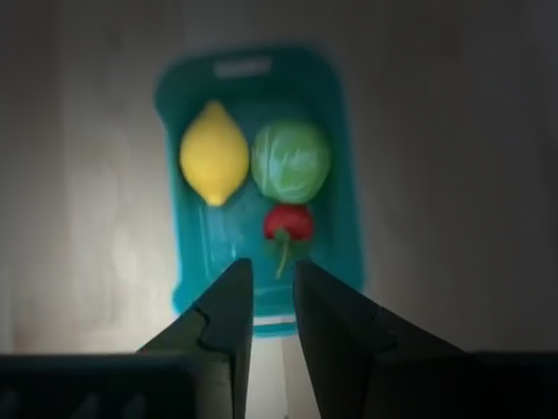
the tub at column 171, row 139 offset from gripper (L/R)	Left by 5.0 cm.
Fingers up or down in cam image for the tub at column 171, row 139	Up.
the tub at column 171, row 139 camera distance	21.0 cm.
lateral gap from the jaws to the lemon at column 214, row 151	Left by 2.5 cm.
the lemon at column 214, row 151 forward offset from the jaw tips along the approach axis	10.2 cm.
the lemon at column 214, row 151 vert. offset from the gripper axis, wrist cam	Up by 1.8 cm.
